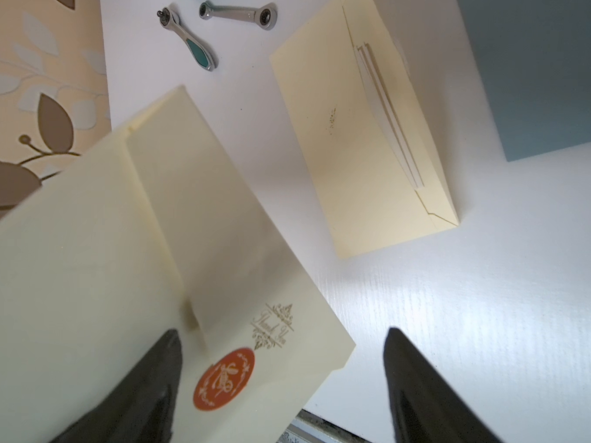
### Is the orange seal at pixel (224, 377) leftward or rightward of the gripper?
Left

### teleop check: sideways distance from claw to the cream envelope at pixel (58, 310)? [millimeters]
61 mm left

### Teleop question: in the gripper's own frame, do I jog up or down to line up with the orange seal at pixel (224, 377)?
Down

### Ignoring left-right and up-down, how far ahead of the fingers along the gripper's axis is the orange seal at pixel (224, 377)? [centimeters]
0.6 cm

